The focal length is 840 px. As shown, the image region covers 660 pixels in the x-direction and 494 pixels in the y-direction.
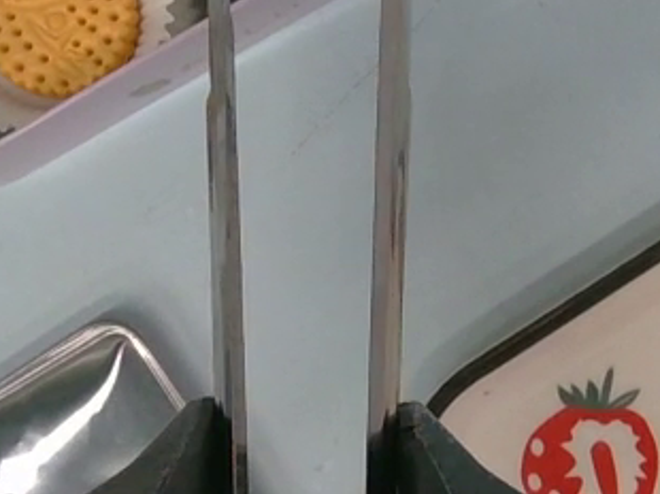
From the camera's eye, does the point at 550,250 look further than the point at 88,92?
Yes

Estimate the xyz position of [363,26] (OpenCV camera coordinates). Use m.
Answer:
(0.010, -0.068, 0.267)

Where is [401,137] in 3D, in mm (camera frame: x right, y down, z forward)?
(23, -34, 270)

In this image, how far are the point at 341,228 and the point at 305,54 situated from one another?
0.183 feet

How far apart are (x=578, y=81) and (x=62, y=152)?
0.540ft

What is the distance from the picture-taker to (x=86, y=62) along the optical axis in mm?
253

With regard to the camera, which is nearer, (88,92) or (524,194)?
(88,92)

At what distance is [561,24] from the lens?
0.27 metres

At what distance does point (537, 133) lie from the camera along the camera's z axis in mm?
271

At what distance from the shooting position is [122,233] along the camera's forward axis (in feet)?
0.89

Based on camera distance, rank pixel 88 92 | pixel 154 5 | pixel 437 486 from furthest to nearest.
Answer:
pixel 154 5 > pixel 88 92 > pixel 437 486

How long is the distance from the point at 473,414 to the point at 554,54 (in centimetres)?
11.8

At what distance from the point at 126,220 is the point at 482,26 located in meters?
0.13

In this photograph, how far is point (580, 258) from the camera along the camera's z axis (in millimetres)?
274

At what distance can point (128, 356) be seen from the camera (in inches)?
10.64

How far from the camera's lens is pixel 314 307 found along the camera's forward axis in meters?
0.27

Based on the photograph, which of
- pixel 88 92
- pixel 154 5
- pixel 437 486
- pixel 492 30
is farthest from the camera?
pixel 492 30

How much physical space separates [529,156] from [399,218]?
1.80 inches

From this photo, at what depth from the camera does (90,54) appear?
0.25 m

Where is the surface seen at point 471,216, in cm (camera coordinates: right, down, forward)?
(4.6, -1.0, 27.2)

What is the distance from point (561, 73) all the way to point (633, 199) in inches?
1.84

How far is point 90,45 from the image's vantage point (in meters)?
0.25

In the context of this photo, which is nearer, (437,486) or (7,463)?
(437,486)
